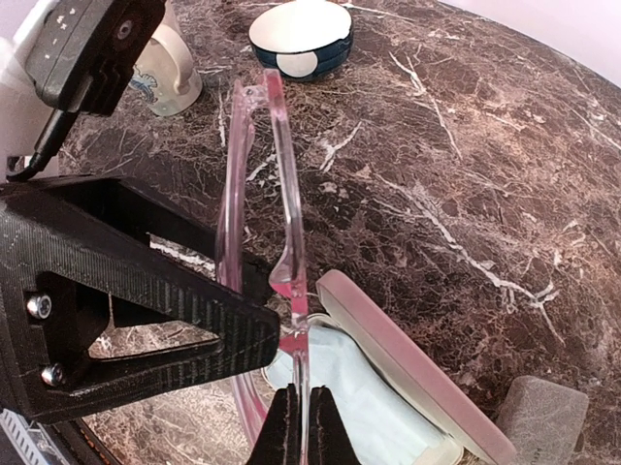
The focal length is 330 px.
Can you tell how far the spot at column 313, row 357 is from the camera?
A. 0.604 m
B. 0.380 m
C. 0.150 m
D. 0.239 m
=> D.
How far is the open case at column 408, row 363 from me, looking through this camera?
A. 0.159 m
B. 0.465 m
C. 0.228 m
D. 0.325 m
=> A.
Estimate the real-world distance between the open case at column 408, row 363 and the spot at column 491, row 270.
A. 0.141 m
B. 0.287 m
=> A.
